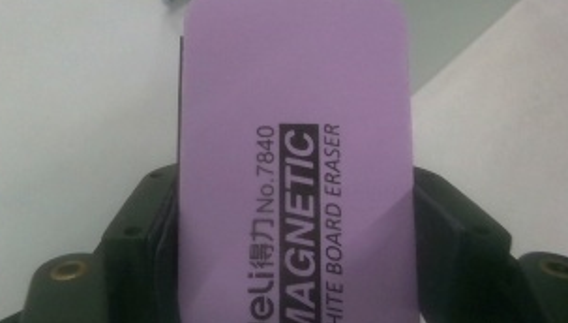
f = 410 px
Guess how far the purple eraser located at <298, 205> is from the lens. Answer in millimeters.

85 mm

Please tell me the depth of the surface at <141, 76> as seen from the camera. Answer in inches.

8.3 in

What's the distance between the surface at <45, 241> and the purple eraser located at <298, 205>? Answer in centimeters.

12.7 cm

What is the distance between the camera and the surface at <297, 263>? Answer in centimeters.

8.3 cm

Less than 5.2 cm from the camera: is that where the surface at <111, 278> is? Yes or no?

no

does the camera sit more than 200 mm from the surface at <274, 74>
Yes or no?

no

